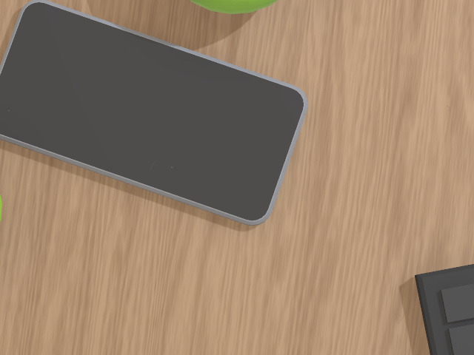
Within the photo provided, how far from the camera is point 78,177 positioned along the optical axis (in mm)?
809

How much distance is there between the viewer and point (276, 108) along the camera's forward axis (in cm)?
80.4

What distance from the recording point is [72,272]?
0.80 meters

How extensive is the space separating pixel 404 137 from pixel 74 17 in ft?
0.57

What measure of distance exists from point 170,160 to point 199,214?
3.1 cm

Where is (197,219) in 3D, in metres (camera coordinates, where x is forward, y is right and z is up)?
(0.807, -0.020, -0.021)

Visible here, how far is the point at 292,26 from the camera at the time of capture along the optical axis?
0.82m

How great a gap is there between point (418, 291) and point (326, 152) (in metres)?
0.08

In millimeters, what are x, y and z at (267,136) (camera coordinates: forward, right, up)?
(803, 15, 20)

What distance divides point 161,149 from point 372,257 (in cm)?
11.7

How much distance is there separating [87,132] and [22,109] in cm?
3.4

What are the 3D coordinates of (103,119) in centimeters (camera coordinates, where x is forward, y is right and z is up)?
(80.4, -6.6, 2.9)

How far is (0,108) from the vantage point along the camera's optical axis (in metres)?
0.80

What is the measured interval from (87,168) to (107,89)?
4.1cm

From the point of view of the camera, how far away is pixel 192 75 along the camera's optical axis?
806mm

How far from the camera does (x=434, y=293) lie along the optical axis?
2.590 ft

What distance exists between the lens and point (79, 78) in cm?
80.6

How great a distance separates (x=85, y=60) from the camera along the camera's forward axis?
2.646ft
